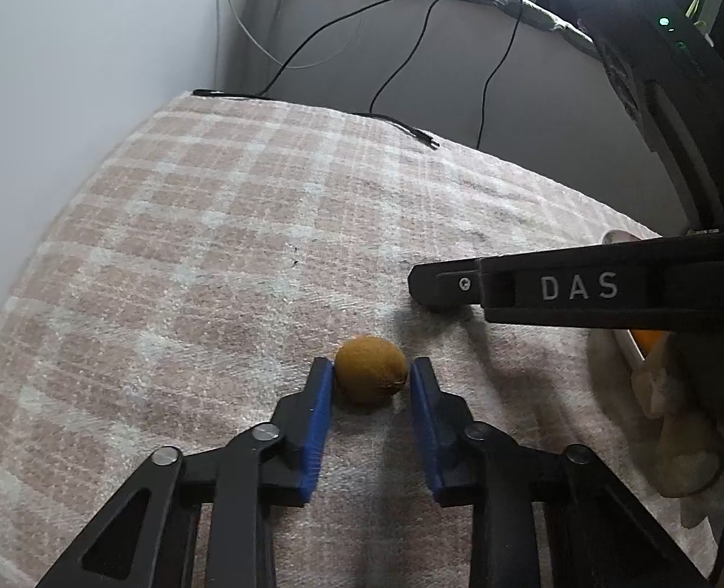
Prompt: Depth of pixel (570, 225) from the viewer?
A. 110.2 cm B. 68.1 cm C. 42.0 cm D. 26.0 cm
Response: D

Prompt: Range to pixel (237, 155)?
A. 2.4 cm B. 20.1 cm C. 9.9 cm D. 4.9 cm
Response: B

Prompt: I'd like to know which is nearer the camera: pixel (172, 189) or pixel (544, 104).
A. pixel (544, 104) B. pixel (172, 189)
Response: B

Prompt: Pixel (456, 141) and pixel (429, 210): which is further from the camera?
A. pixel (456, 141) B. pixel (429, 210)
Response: A

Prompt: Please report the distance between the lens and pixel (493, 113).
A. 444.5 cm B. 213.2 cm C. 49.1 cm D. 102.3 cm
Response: C

